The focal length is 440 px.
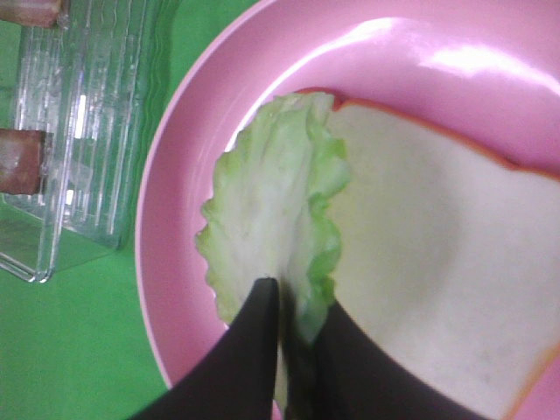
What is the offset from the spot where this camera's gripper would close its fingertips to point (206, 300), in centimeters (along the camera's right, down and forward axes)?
(-3.5, 1.9, 8.7)

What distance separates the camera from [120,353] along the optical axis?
25.9 centimetres

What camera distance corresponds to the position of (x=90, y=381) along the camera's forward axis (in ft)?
0.899

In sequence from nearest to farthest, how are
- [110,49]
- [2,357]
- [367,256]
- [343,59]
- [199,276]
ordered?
[367,256], [343,59], [199,276], [110,49], [2,357]

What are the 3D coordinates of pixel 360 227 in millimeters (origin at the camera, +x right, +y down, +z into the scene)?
(28, 12, 153)

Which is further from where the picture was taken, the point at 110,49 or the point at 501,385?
the point at 110,49

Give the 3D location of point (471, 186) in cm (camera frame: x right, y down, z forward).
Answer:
(6.0, -0.2, 13.8)

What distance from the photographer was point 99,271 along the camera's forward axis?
0.874ft

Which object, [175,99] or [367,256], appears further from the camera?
[175,99]

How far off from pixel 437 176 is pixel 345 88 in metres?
0.055

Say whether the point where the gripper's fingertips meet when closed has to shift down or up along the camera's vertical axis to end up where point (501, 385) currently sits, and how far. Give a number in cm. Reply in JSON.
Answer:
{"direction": "down", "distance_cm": 2.8}

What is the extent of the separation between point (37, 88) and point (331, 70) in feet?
0.689

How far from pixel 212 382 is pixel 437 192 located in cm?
9.9

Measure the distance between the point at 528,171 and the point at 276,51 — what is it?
0.344 ft

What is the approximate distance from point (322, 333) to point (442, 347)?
0.075 m

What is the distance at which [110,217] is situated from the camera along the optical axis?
0.846 ft

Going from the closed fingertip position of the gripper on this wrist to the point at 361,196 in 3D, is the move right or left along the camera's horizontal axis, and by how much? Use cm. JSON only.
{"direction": "right", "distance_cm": 2.8}

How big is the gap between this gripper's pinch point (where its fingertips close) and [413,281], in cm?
5.0

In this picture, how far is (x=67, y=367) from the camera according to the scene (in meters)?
0.285

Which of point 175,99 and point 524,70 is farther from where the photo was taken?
point 175,99

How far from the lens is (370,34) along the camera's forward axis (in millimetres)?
167

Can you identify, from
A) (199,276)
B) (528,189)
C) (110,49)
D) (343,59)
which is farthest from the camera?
(110,49)

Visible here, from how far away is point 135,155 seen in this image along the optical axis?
247mm

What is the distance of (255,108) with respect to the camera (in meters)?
0.195

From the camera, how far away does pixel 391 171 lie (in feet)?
0.485

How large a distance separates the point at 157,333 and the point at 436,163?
13.9 centimetres

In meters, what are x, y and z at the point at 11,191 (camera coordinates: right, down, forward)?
(-0.180, -0.002, 0.295)
